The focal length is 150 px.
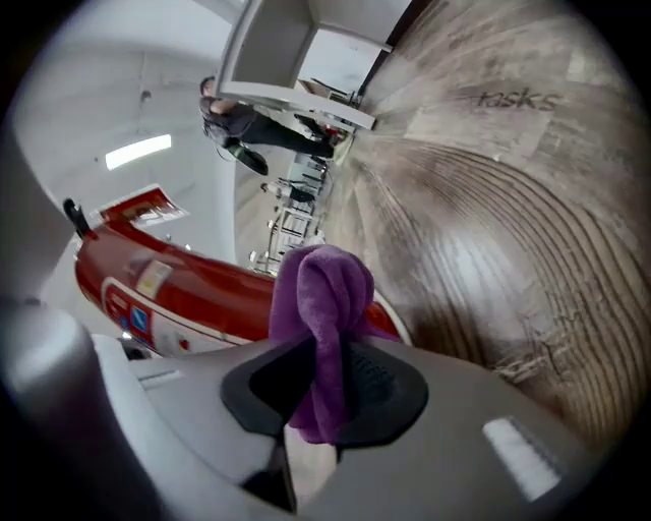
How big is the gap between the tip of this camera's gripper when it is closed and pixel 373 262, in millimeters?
147

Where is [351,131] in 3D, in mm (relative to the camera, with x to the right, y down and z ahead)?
(199, -1162, 1204)

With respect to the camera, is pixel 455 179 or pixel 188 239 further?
pixel 188 239

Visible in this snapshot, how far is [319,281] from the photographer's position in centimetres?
9.9

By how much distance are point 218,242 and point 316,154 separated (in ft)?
15.370

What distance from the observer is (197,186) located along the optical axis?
3.158 metres

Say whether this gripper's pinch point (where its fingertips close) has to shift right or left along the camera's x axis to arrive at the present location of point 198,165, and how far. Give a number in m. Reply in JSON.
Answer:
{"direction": "left", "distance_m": 3.234}

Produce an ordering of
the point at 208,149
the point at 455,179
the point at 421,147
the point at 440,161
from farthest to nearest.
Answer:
the point at 208,149, the point at 421,147, the point at 440,161, the point at 455,179

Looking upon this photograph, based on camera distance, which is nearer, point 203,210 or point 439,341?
point 439,341

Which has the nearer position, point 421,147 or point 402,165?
point 421,147

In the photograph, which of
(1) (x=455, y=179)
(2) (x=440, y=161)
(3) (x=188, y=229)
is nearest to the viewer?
(1) (x=455, y=179)

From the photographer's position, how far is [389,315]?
0.143 meters

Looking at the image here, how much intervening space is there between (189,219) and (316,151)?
13.982 ft

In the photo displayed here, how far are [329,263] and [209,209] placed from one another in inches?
199.02

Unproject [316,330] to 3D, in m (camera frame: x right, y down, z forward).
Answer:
(-0.008, 0.046, 0.090)

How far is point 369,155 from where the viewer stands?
437mm

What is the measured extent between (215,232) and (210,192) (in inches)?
49.76

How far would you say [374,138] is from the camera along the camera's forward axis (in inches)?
17.17

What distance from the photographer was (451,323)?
0.285 feet

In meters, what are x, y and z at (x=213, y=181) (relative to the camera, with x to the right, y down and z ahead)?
(-2.970, -1.895, 3.140)

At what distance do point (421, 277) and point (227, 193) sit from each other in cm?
456.5

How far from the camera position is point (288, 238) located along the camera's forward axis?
4.120 metres

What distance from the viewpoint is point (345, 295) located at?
10.0cm

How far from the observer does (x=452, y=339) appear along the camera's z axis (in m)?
0.084

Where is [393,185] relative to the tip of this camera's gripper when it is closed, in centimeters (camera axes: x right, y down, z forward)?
(11.2, -17.0, 12.7)

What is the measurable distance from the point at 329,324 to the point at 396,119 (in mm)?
467

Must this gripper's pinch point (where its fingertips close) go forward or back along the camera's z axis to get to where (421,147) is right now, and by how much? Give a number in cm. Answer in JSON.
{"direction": "forward", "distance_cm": 6.8}
